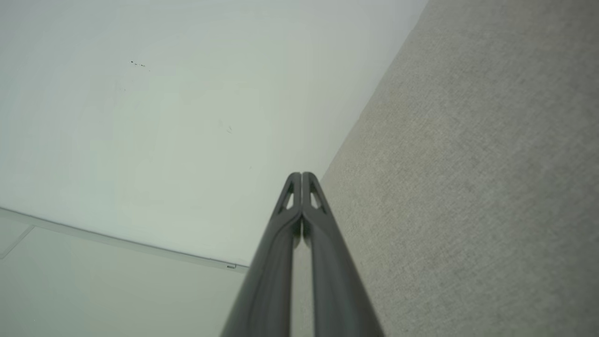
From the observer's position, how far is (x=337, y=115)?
24.26 inches

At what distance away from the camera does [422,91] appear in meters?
0.243

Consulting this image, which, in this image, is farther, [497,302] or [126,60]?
[126,60]

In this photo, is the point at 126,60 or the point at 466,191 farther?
the point at 126,60

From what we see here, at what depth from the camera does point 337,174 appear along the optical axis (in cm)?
40.0

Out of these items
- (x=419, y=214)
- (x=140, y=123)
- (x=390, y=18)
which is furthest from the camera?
(x=140, y=123)

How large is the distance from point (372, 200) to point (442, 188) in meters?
0.095

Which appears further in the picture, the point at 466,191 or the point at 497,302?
the point at 466,191

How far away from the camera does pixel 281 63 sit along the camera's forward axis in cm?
54.4

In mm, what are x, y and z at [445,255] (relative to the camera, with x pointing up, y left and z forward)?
(-66, -108, 164)

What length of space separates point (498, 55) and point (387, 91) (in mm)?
154

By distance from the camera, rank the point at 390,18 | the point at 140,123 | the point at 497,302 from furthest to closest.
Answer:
the point at 140,123 > the point at 390,18 > the point at 497,302

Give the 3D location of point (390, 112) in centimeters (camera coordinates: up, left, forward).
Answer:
(6.8, -11.9, 29.6)

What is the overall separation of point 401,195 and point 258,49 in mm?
464

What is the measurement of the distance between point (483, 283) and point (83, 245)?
1.157 metres

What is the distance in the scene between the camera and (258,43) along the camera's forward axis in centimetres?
51.9

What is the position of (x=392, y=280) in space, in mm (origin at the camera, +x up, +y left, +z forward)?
(-103, -84, 202)

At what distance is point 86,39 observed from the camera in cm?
50.4

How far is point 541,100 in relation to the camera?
135 millimetres

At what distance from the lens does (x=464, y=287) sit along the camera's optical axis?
0.480ft

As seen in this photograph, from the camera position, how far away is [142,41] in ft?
1.679

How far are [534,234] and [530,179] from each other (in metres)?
0.032

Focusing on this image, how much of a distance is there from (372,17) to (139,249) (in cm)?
113.2
